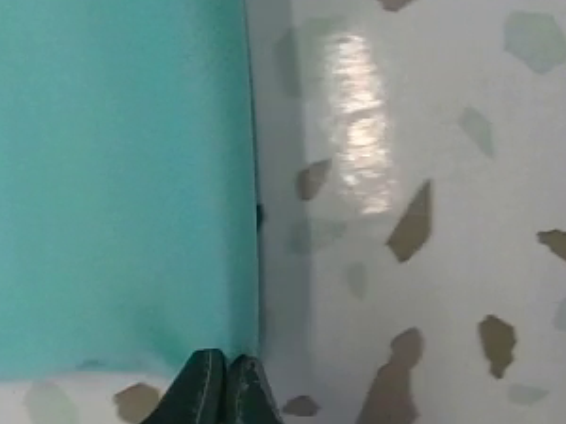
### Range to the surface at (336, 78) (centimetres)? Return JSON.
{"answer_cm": 16.4}

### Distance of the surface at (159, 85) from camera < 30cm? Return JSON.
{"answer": true}

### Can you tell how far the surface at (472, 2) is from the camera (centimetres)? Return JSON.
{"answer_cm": 15.6}

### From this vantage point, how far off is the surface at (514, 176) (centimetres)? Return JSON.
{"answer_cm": 15.5}

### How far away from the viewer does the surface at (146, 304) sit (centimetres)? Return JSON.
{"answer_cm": 17.4}

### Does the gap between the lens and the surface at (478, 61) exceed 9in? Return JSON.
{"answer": false}

